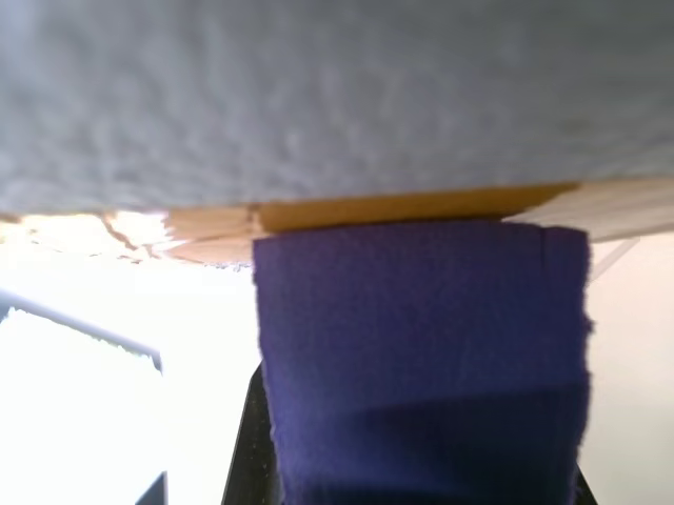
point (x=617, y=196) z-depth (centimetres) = 6.0
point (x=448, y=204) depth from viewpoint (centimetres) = 6.0
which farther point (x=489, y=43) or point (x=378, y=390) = point (x=378, y=390)
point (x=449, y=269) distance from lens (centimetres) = 6.2
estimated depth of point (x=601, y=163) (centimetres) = 4.6
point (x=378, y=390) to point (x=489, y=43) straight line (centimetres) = 4.9
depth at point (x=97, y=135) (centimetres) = 4.1
